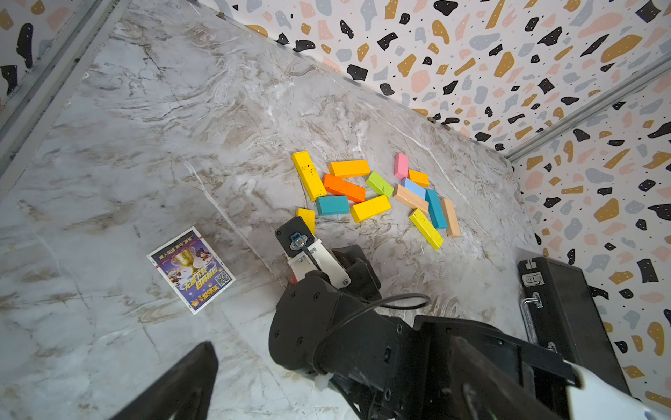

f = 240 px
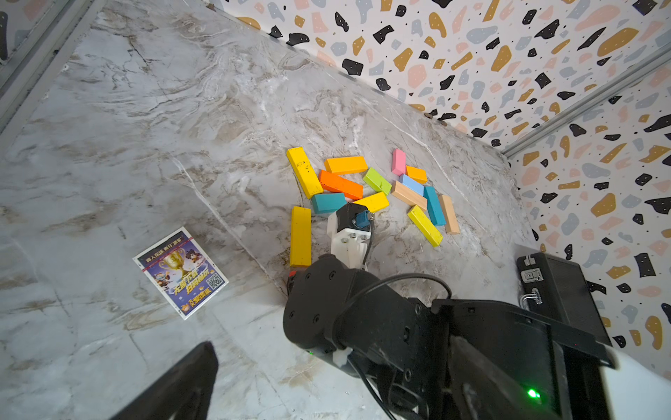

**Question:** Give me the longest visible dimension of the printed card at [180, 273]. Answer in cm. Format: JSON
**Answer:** {"result_cm": 8.6}

